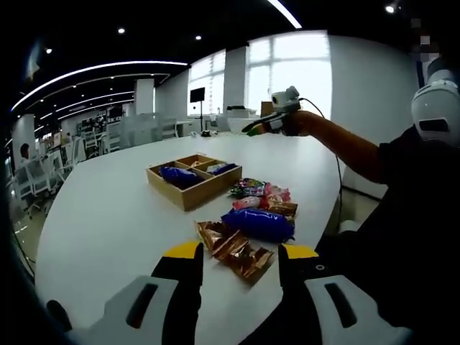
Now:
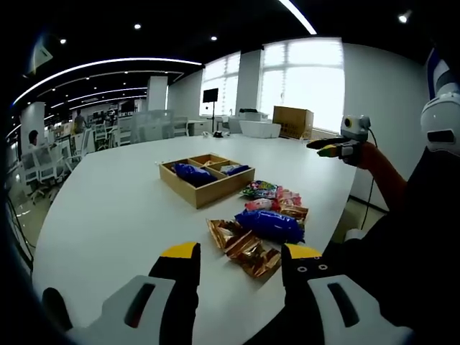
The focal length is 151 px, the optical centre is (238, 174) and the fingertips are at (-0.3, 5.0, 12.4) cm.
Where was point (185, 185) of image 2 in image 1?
[172, 188]
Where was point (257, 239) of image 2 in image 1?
[245, 238]
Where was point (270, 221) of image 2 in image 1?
[257, 220]
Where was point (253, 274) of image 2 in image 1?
[242, 275]
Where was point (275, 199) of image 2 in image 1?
[263, 196]
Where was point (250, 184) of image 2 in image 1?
[238, 182]
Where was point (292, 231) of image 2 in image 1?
[281, 229]
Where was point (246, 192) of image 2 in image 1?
[234, 191]
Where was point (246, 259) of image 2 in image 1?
[235, 260]
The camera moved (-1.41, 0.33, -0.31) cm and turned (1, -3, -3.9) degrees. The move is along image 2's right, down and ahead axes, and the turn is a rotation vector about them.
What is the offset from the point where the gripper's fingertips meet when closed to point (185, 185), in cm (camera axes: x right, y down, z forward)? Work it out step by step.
Same point in image 1: (172, 188)
Lens distortion: small
Corrected for the turn = (172, 188) rotated by (-1, 3, 3.9) degrees = (180, 186)
Disparity in x = 180 - 185 = -5 px, too small to triangulate
Depth by eye ~ 31.0 cm
Right of the camera ~ -11.3 cm
Down from the camera ~ 2.4 cm
From the fingertips = (right, down, depth) - fingertips = (-11.3, 2.4, 31.0) - (-0.3, 5.0, 12.4) = (-11.0, -2.6, 18.6) cm
Between the fingers? no
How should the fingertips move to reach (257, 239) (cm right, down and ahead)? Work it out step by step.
Same point in image 1: (245, 238)
Lens distortion: small
Corrected for the turn = (245, 238) rotated by (-1, 3, 3.9) degrees = (249, 242)
Disparity in x = 249 - 257 = -8 px, too small to triangulate
Depth by eye ~ 20.9 cm
Right of the camera ~ 2.9 cm
Down from the camera ~ 9.6 cm
From the fingertips = (right, down, depth) - fingertips = (2.9, 9.6, 20.9) - (-0.3, 5.0, 12.4) = (3.2, 4.6, 8.5) cm
Between the fingers? no
